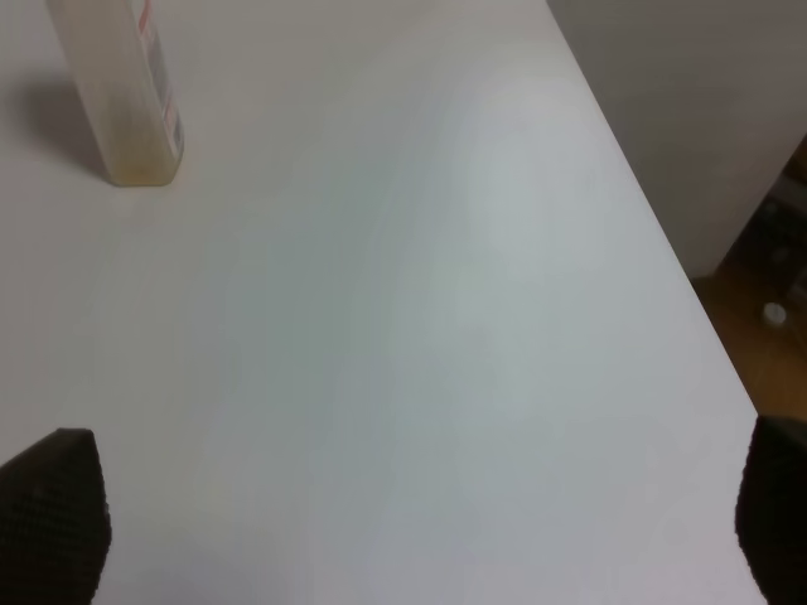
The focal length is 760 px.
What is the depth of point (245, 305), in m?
0.42
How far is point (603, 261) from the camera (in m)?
0.46
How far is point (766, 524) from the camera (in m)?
0.12
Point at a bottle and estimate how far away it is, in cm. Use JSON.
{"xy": [121, 87], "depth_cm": 42.3}
